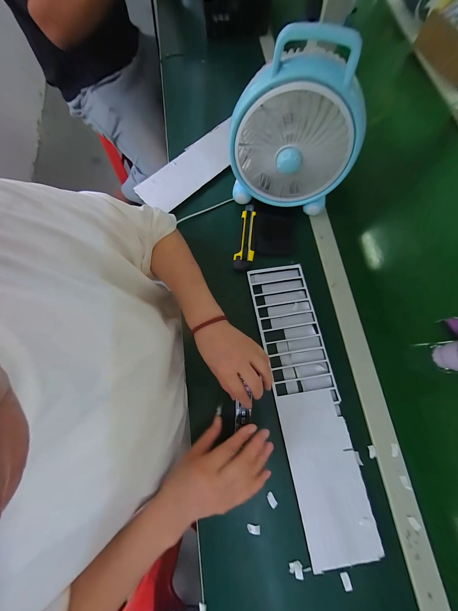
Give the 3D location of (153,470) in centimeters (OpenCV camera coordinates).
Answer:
(-9.7, 21.1, 27.9)

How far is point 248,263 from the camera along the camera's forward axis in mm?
437

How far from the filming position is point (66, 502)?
18.5cm

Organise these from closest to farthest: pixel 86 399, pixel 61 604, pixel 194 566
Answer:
pixel 86 399 → pixel 61 604 → pixel 194 566

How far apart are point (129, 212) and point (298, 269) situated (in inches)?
12.46

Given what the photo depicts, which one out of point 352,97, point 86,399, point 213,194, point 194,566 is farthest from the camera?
point 194,566

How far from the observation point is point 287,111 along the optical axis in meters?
0.348

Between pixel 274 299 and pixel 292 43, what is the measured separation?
13.64 inches

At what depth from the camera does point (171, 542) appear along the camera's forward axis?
278 mm

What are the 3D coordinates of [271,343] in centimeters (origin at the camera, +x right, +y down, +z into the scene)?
(7.8, 6.9, 40.0)

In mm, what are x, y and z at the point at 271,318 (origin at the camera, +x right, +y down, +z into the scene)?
(81, 24, 413)

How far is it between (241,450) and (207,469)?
0.048 metres

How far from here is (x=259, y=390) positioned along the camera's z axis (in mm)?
330

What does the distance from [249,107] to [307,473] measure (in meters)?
0.560

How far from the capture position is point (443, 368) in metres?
0.399

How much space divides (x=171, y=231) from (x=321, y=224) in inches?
12.13

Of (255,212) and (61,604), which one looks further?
(255,212)

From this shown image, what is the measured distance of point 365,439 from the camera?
14.59 inches

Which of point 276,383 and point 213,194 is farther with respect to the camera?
point 213,194

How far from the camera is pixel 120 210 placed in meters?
0.311

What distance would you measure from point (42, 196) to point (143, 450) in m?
0.298

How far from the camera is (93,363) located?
0.213 metres

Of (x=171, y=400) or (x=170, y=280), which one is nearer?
(x=171, y=400)
